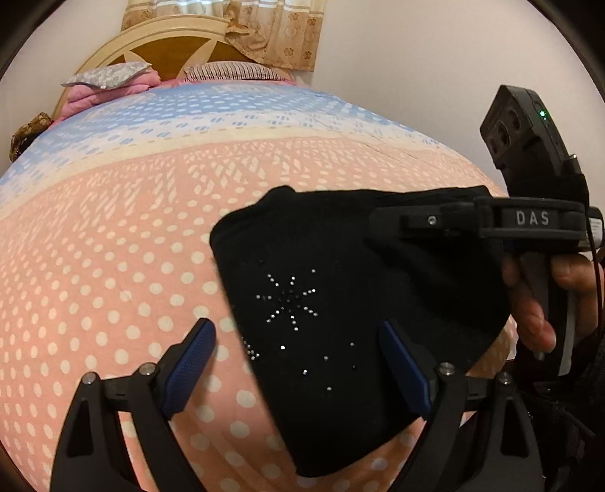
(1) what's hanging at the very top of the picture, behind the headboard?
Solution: a beige patterned curtain
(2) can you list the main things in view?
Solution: a bed, pillows, a curtain, black fabric with shiny studs, a hand holding a black gripper device, and gripper jaws
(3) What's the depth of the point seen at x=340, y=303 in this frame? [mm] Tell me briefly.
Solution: Roughly 132 mm from the viewpoint.
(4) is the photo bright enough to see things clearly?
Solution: yeah, it's well lit, with dark rounded corners
